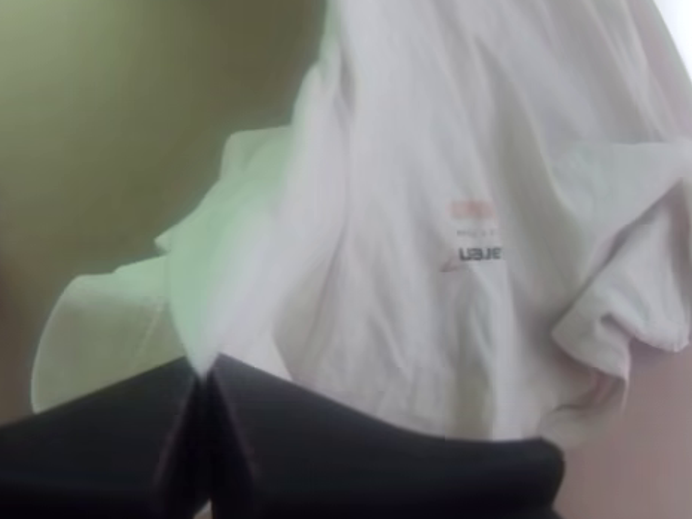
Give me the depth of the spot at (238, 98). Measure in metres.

~0.343 metres

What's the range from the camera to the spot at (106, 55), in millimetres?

~327 millimetres

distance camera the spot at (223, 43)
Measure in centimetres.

~35.0 centimetres

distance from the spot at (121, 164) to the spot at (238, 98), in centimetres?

~9.5 centimetres

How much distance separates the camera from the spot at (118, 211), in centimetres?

~30.8 centimetres

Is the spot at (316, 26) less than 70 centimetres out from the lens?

yep

